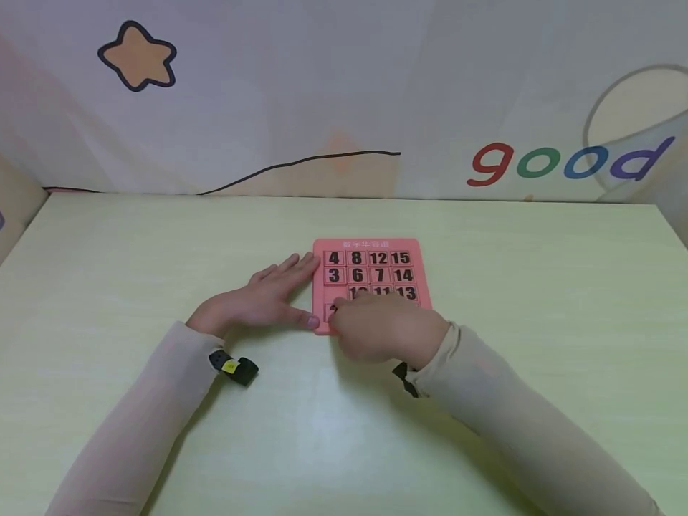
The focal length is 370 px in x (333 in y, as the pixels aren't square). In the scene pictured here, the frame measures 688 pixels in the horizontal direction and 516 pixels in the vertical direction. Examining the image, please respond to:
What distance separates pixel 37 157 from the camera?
0.58 m

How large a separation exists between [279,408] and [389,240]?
29.7 cm

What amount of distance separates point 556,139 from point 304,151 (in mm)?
359

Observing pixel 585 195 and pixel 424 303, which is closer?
pixel 424 303

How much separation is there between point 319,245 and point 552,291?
0.32m

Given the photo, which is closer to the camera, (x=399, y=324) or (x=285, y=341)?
(x=399, y=324)

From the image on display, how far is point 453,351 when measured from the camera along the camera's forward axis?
0.995ft

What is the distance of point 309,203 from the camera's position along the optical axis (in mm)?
616

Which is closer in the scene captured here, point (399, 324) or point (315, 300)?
point (399, 324)

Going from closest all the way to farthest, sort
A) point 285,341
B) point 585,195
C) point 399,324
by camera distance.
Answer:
point 399,324, point 285,341, point 585,195

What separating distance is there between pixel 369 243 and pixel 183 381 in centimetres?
32.2

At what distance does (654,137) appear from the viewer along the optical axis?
21.41 inches

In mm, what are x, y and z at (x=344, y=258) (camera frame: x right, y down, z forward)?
(0, 1, 529)

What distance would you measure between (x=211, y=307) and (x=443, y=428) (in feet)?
0.95

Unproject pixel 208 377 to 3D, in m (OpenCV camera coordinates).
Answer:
(-0.142, 0.138, 0.370)

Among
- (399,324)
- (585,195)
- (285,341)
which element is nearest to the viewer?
(399,324)

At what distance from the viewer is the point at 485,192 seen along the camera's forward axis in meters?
0.61

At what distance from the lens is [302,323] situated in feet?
1.48

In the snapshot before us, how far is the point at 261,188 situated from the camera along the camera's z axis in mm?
612

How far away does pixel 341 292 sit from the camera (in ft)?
1.63

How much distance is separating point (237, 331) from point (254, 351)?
0.03 meters

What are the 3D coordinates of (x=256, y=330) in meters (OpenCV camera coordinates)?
(-0.110, 0.101, 0.453)

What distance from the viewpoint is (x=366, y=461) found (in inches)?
15.01
